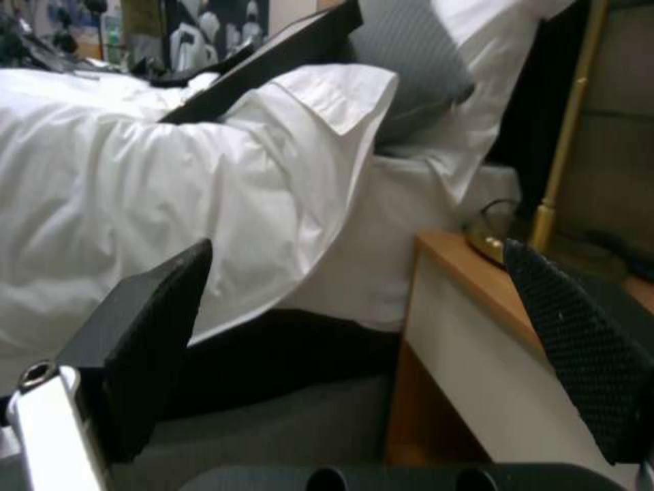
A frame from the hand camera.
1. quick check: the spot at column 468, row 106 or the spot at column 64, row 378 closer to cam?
The spot at column 64, row 378
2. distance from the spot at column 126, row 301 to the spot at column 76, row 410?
~1.0in
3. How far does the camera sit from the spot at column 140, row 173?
~16.0in
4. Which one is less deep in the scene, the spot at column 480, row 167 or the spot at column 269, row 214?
The spot at column 269, row 214
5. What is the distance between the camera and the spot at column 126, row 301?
~3.3in
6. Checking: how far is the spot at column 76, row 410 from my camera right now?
~2.5in
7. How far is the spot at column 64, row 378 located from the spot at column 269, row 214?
~14.5in
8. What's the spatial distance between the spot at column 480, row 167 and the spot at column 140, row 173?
~21.5in
